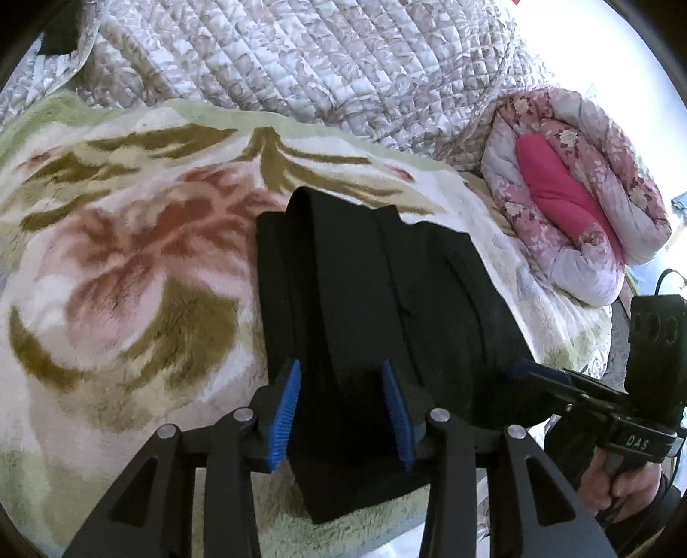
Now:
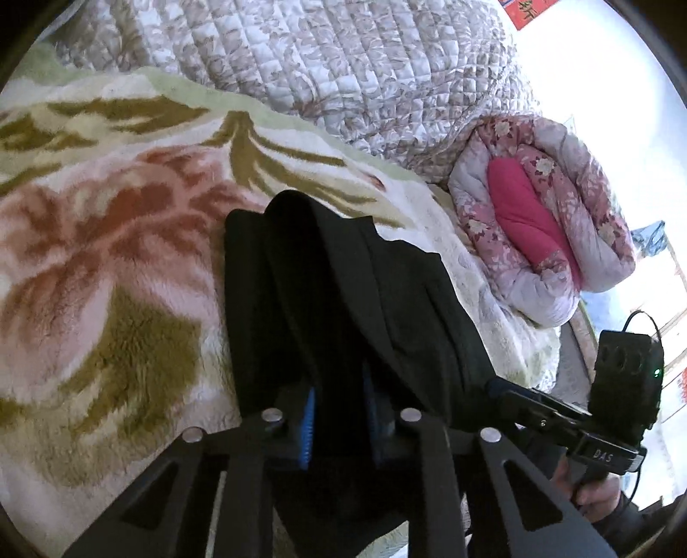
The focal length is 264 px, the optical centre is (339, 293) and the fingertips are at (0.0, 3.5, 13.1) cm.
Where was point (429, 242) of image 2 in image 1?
[462, 226]
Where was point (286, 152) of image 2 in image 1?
[313, 157]
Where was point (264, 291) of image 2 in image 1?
[291, 272]
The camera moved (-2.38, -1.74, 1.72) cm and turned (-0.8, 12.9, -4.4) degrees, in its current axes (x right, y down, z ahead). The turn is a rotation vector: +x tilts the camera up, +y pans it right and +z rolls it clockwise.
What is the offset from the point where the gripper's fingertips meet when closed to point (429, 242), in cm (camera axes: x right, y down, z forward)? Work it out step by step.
Same point in image 1: (462, 226)
Lens distortion: too large to triangulate
Depth by eye ≈ 33.8 cm
Right of the camera ≈ 12.2 cm
Down from the camera ≈ -6.9 cm
Offset = (right, down, depth) - fingertips = (12.2, -6.9, 33.8) - (0.0, 3.5, 13.1) = (12.2, -10.4, 20.7) cm
If I closed now, would that point be between the fingertips? no
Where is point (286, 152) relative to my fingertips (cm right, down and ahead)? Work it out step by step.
Same point in image 1: (313, 157)
Lens distortion: too large to triangulate
Depth by eye ≈ 25.1 cm
Right of the camera ≈ -5.7 cm
Down from the camera ≈ -15.3 cm
Offset = (right, down, depth) - fingertips = (-5.7, -15.3, 25.1) - (0.0, 3.5, 13.1) = (-5.7, -18.8, 12.0) cm
If I closed now, would that point be between the fingertips? no
